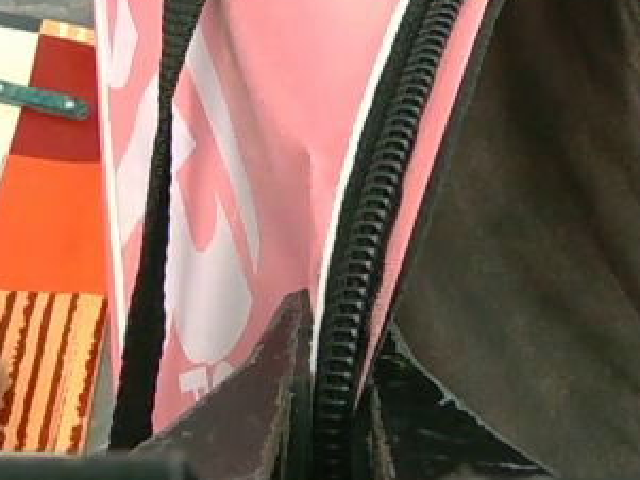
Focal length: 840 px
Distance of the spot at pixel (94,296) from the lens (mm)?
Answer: about 492 mm
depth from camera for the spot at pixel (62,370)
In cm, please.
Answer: about 47.0 cm
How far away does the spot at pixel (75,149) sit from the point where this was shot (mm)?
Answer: about 538 mm
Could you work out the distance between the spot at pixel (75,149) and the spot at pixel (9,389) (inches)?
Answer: about 6.3 in
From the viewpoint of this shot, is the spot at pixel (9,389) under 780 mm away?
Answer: yep
